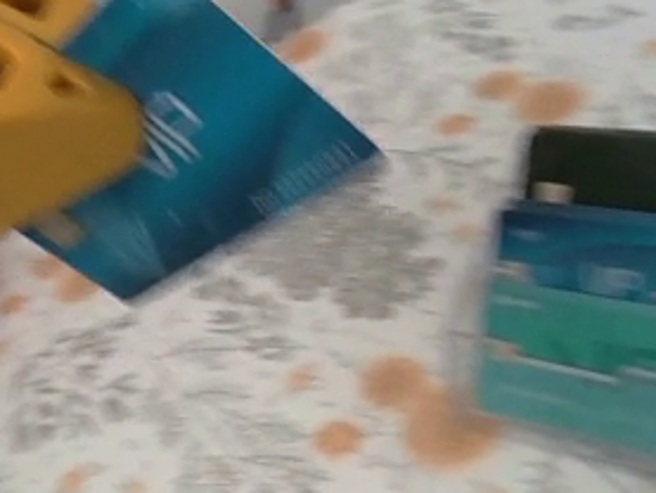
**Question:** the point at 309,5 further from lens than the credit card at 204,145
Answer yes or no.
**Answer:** Yes

